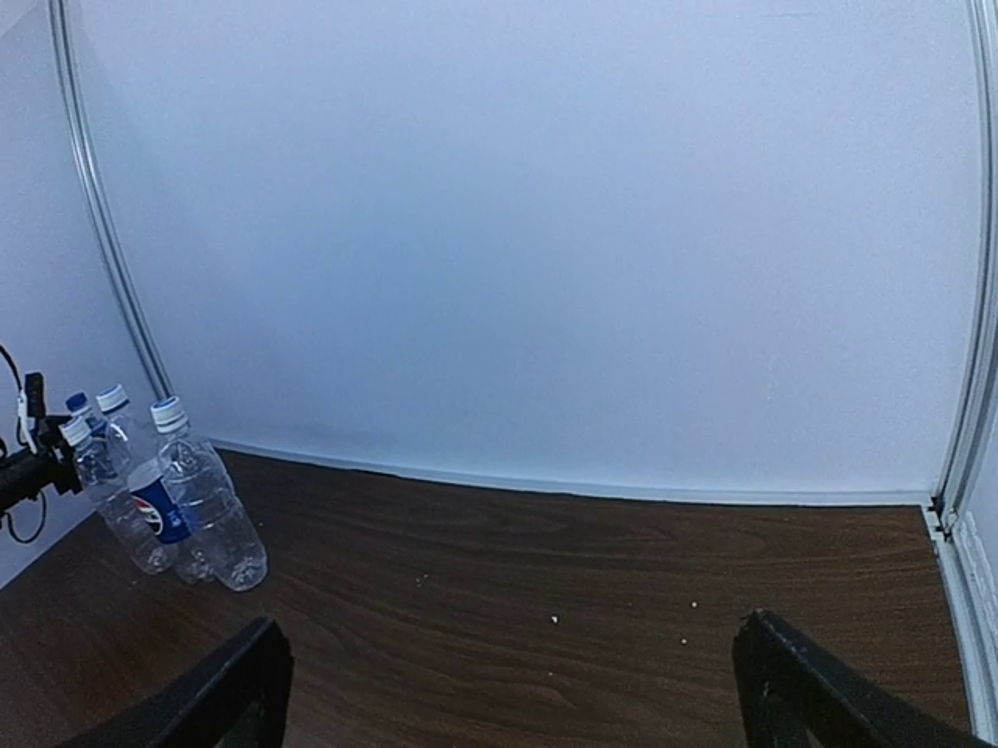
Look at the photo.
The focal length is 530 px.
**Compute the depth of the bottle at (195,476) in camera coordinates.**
42.5 centimeters

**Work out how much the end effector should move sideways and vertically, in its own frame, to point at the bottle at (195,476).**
left by 28.9 centimeters, down by 17.2 centimeters

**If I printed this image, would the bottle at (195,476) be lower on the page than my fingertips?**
no

